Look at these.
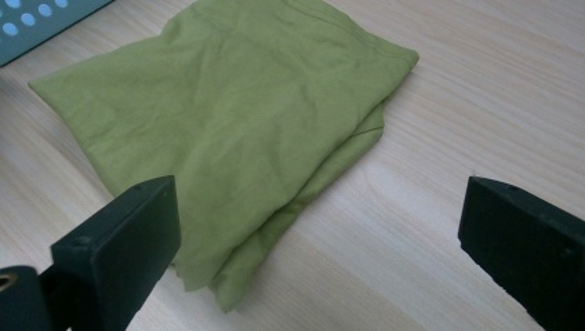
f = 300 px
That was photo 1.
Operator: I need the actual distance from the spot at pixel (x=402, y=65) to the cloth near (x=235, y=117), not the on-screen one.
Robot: My estimate is 134 mm.
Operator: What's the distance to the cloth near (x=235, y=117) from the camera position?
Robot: Looks like 209 mm.
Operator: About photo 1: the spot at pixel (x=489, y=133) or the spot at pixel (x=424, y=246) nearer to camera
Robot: The spot at pixel (x=424, y=246) is closer.
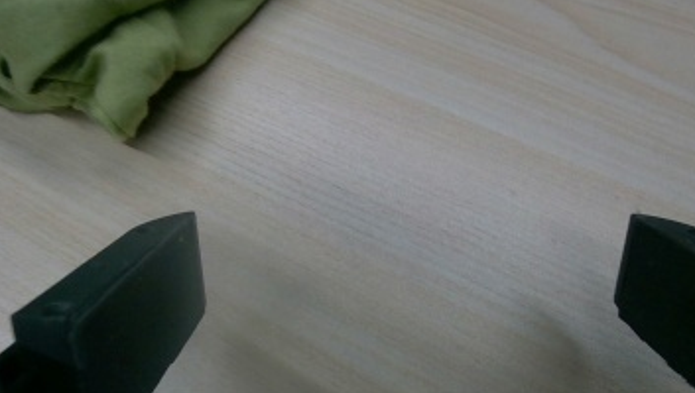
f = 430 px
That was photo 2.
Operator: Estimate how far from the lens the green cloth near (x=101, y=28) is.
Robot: Somewhere near 117 mm.
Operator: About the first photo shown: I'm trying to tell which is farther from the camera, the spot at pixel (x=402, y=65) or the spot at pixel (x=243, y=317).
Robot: The spot at pixel (x=402, y=65) is the farther one.
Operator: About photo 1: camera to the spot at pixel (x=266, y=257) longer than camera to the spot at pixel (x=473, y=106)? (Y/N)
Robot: N
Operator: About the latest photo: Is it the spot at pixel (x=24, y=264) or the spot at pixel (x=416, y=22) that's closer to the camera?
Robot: The spot at pixel (x=24, y=264) is the nearer one.
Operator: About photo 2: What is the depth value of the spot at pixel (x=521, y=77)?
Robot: That's 140 mm.
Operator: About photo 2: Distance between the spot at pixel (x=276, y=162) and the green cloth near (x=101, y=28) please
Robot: Approximately 58 mm.
